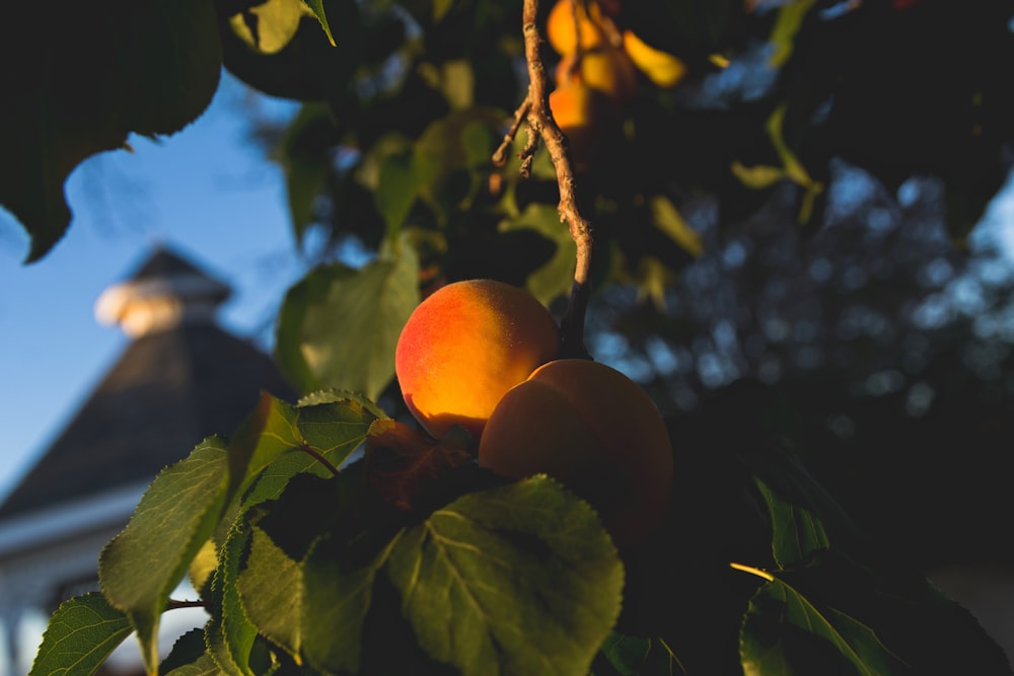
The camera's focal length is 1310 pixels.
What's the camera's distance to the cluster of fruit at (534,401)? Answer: 12 in.
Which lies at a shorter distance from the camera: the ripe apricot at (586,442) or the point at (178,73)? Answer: The ripe apricot at (586,442).
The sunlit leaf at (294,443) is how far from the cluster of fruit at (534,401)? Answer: 2 in.
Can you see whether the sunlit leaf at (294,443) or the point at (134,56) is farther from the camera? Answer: The point at (134,56).
